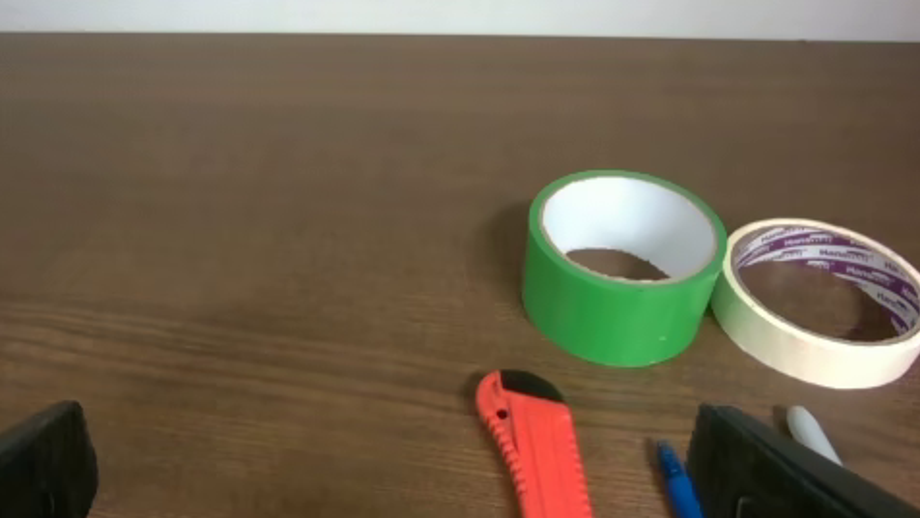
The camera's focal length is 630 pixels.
The gap between the jaw tips and the green tape roll at (623, 321) is about 20 centimetres.
With respect to the gripper tips, the lateral displacement of the white tape roll at (833, 362) is 19 centimetres to the right.
Aligning the TCP with the orange box cutter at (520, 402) requires a shift to the right.
